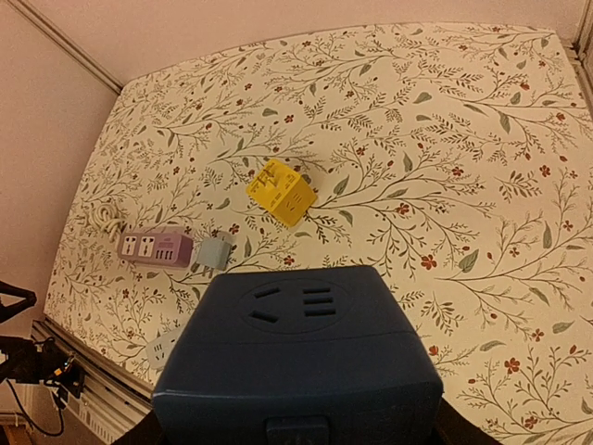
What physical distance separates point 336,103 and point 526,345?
1.430 ft

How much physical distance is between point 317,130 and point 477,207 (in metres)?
0.26

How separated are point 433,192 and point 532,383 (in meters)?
0.27

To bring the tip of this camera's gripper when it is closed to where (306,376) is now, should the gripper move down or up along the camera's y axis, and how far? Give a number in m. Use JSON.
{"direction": "up", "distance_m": 0.023}

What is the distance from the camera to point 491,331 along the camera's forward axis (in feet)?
0.98

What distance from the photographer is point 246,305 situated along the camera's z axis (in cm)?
8.4

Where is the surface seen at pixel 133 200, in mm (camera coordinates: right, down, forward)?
(-335, -41, 588)

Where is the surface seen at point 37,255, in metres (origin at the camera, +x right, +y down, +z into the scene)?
(-0.695, 0.092, 0.644)

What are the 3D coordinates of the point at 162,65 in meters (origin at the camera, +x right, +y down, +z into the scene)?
(-0.367, -0.422, 0.735)

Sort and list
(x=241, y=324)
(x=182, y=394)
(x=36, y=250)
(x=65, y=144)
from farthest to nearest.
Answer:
(x=65, y=144) > (x=36, y=250) > (x=241, y=324) > (x=182, y=394)

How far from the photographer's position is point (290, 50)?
572 mm

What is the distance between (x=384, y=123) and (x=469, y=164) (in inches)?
5.43

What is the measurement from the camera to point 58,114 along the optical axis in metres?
0.67

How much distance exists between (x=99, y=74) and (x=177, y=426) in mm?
1021

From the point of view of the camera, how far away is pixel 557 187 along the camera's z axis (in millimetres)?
314

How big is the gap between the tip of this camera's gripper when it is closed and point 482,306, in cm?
30.6

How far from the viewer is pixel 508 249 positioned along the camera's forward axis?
31.9 centimetres

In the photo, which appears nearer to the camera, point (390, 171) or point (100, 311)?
point (390, 171)

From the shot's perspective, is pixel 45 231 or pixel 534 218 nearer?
pixel 534 218

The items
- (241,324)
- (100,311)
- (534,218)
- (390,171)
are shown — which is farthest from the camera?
(100,311)

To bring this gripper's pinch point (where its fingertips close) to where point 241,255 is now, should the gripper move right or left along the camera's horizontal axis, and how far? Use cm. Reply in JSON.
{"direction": "left", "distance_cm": 8.3}

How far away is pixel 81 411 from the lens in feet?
1.52

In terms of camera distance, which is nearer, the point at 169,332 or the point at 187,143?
the point at 169,332

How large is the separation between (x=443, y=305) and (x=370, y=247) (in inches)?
4.52

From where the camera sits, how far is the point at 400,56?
0.47 m

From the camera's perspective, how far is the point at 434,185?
14.97 inches

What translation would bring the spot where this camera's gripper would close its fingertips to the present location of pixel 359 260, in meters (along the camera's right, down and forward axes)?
(0.074, -0.003, 0.291)
